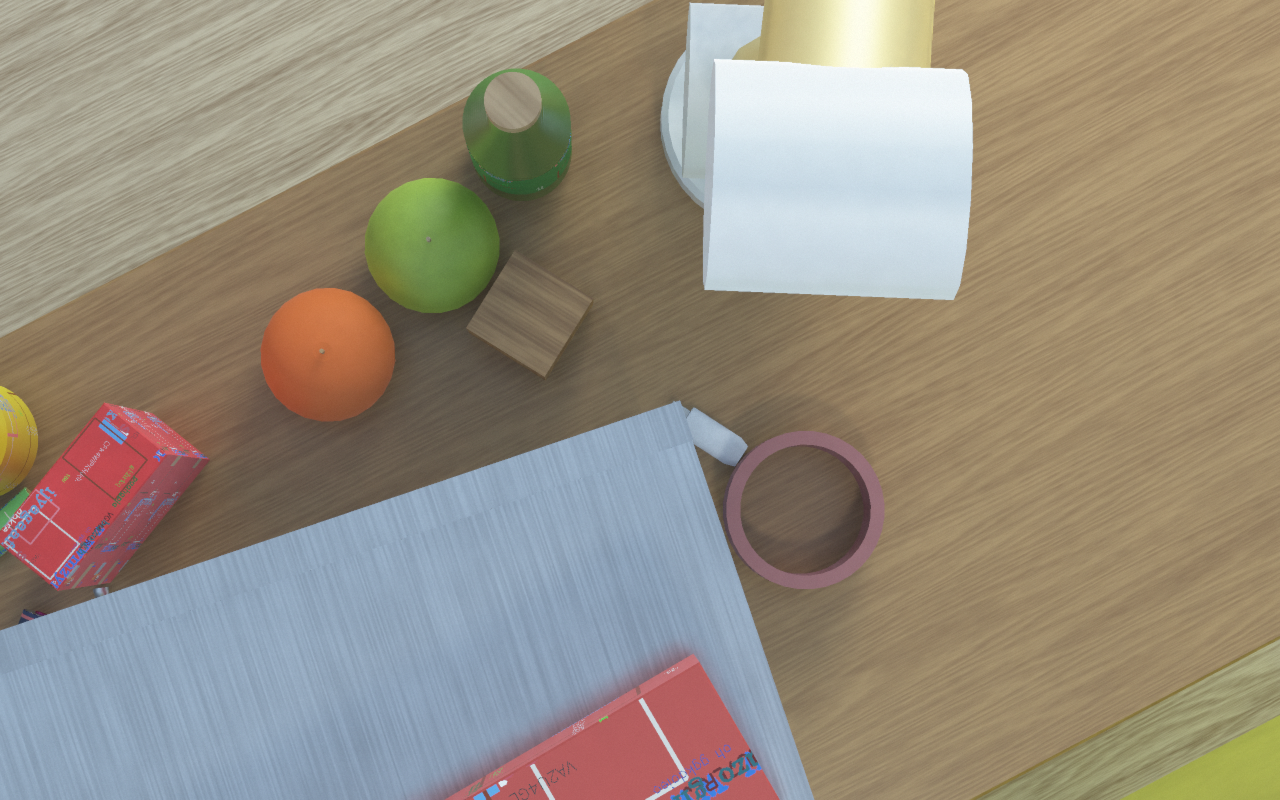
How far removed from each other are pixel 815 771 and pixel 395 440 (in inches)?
12.50

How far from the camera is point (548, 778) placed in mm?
1183

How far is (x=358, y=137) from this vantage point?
8.504 feet

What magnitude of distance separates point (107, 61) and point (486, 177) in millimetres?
901

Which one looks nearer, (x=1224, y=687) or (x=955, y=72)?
(x=955, y=72)

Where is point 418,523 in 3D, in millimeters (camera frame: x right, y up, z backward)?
(-90, -50, -1253)

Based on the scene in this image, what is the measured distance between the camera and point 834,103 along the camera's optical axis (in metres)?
1.27

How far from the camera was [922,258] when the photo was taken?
127.2 cm

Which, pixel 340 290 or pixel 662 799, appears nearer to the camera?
pixel 662 799

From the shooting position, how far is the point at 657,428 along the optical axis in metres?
1.26

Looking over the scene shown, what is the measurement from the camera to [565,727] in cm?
125.2

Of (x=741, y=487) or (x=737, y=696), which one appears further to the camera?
(x=741, y=487)

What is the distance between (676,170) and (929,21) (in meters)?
0.49

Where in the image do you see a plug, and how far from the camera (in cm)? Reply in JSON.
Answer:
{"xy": [714, 437], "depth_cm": 183.6}

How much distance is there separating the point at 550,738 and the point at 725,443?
608 millimetres

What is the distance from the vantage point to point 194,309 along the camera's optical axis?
6.049 ft

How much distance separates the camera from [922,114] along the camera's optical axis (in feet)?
4.15

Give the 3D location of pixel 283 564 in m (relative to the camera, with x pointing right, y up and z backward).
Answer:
(-0.144, -0.066, -1.252)
